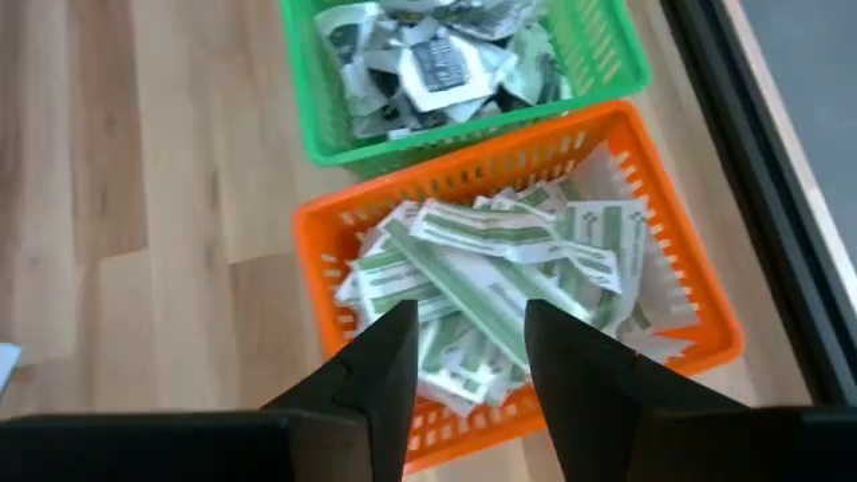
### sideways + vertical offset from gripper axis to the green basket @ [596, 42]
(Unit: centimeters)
Right by 6.8 centimeters; up by 7.3 centimeters.

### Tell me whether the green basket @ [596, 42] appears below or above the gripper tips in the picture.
Above.

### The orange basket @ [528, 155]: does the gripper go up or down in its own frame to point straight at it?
Up.

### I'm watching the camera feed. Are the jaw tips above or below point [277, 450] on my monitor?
Above.

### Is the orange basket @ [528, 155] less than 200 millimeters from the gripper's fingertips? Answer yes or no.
Yes.

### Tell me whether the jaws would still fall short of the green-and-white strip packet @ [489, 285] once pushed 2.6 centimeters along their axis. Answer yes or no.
Yes.

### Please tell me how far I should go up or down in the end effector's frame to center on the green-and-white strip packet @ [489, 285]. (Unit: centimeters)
Down by 2.0 centimeters.

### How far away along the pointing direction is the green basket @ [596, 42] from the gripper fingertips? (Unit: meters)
0.139 meters.

